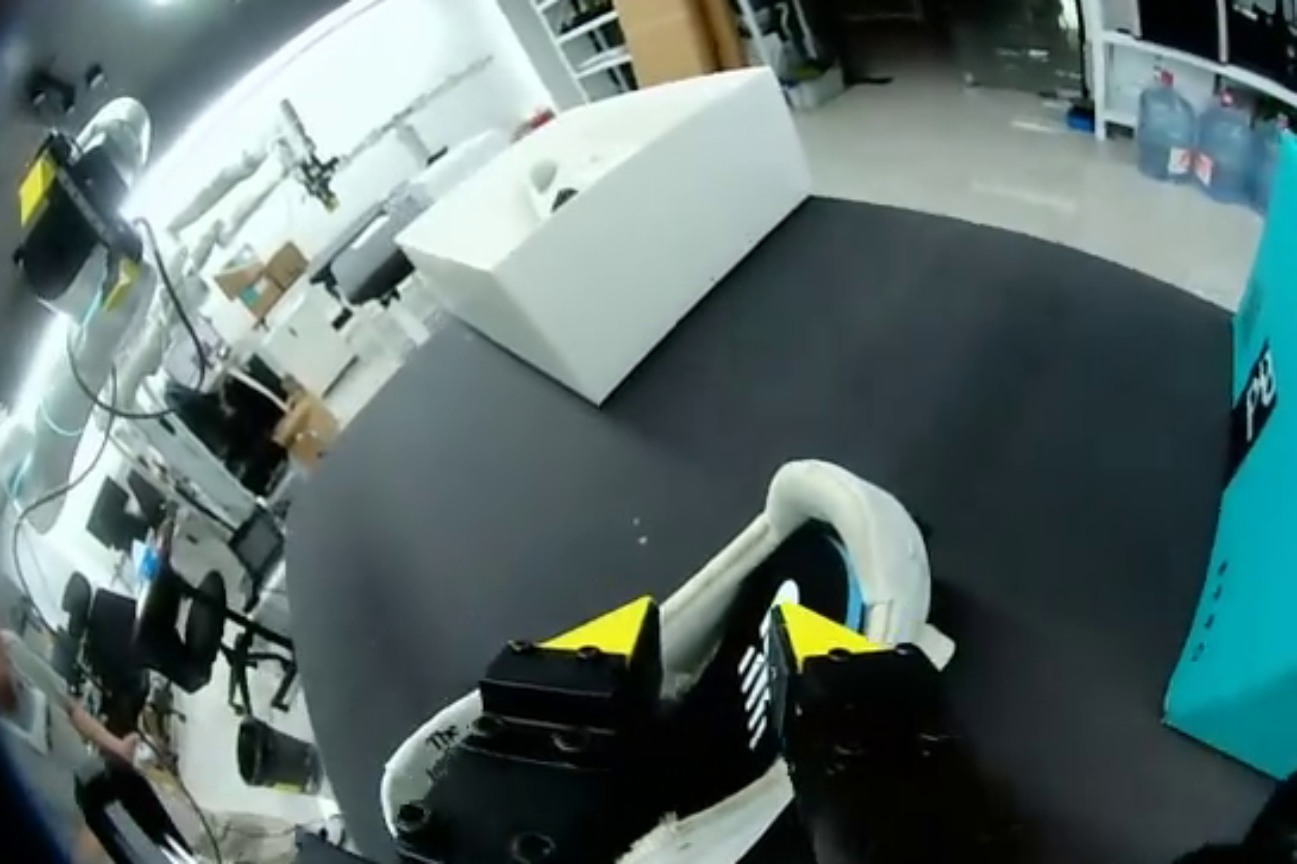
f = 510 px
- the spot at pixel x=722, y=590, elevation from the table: 81mm
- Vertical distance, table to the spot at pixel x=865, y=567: 111mm
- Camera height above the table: 238mm
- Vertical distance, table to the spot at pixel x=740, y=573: 80mm
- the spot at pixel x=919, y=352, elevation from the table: 0mm
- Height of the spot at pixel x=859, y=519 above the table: 117mm
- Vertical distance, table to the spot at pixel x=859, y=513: 118mm
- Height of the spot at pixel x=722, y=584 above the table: 81mm
